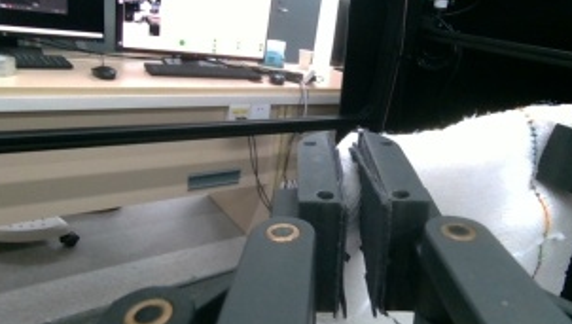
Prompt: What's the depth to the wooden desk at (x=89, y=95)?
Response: Approximately 116.7 centimeters

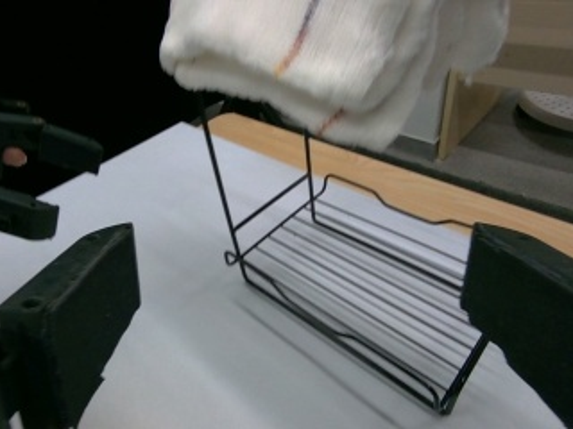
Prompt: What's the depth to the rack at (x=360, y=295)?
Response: Approximately 34.9 centimeters

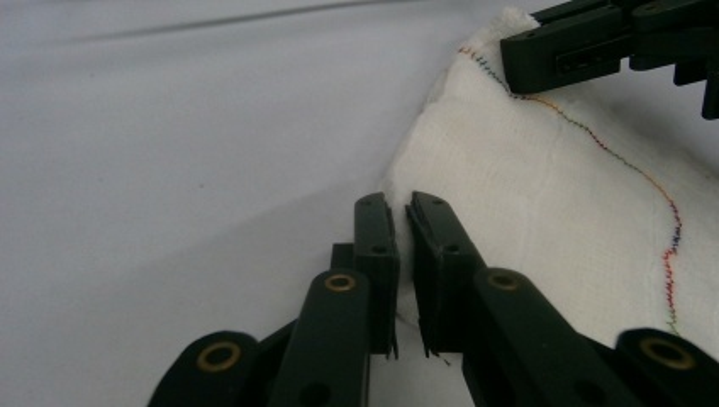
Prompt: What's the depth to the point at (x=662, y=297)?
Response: Approximately 12.8 centimeters

